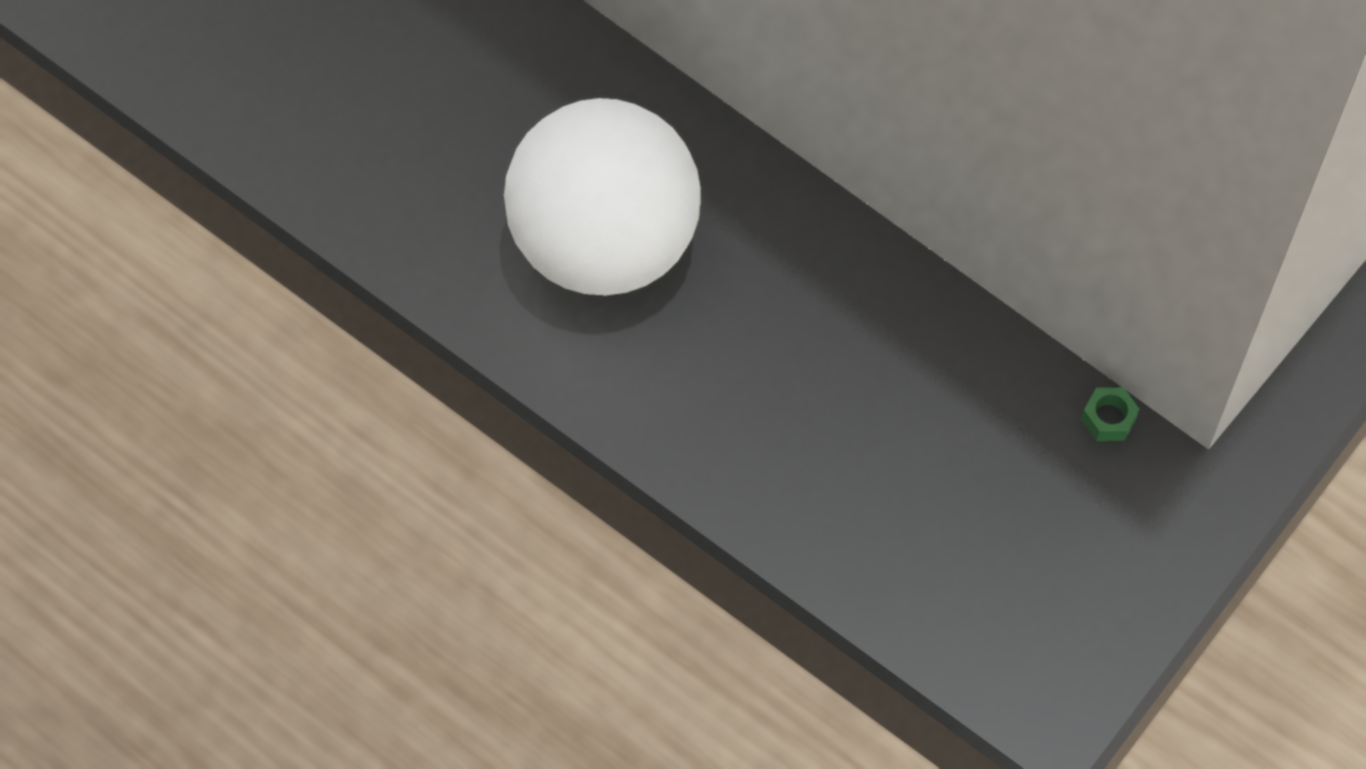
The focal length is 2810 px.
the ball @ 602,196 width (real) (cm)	3.9
